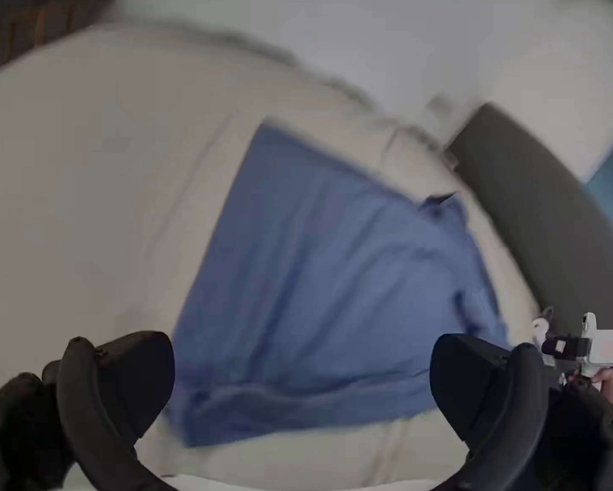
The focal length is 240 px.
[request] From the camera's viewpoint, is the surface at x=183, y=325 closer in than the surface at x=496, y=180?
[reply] yes
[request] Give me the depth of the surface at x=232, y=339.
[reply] about 7.9 inches
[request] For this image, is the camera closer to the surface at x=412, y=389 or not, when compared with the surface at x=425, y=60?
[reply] yes
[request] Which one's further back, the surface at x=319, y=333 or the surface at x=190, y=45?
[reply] the surface at x=190, y=45
